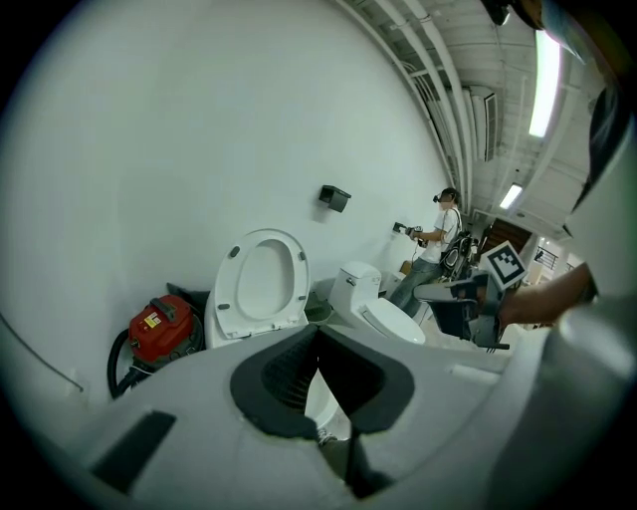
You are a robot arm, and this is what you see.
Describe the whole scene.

Toilets stand along a plain white wall, with a red and black vacuum on the floor at the left and a dark holder mounted on the wall. A person in a white shirt and headgear stands farther back, holding a device. Pipes and bright lights run along the ceiling, and the gripper's dark jaws are at the bottom of the view.

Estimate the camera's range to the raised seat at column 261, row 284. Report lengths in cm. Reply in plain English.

Roughly 54.7 centimetres.

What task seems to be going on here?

People seem to be using hand-held grippers to practise or record tasks around toilets.

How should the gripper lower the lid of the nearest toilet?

Hold it by its upper edge and swing it down slowly on its hinges so it doesn't slam.

